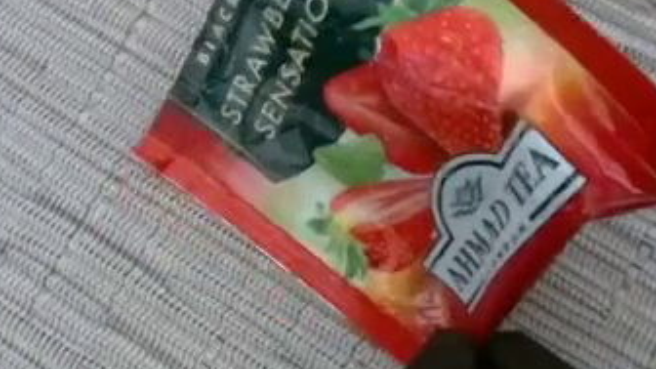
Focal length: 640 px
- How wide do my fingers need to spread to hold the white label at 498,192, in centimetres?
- It's about 1.6 cm across.
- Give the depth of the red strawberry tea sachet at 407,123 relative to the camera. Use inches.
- It's about 3.8 in away.
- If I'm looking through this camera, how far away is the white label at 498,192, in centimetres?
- Roughly 9.4 cm.
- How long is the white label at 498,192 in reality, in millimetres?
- Best guess, 26 mm.
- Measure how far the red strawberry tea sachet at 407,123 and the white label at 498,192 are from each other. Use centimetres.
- My estimate is 1.8 cm.
